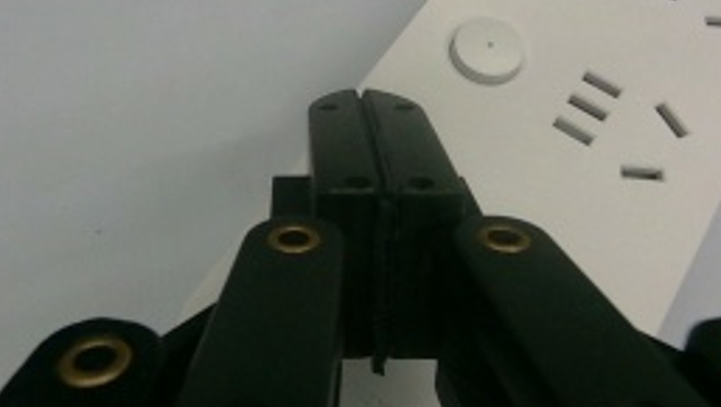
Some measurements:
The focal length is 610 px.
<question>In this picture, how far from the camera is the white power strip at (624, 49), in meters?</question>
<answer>Estimated at 0.135 meters.</answer>
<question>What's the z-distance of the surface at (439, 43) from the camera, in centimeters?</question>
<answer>I'd estimate 13.4 centimeters.</answer>
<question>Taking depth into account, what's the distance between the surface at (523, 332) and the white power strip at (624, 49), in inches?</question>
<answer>roughly 3.7 inches</answer>
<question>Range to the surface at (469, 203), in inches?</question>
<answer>The surface at (469, 203) sits about 3.5 inches away.</answer>
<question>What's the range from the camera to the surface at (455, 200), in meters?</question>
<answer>0.084 meters from the camera.</answer>
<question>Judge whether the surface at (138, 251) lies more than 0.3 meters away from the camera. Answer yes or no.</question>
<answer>no</answer>
